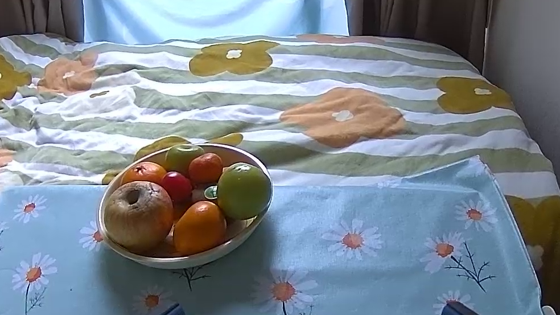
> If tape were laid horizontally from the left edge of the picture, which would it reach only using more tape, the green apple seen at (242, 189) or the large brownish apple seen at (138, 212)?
the green apple
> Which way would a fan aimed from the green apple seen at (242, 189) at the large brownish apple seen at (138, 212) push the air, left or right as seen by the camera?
left
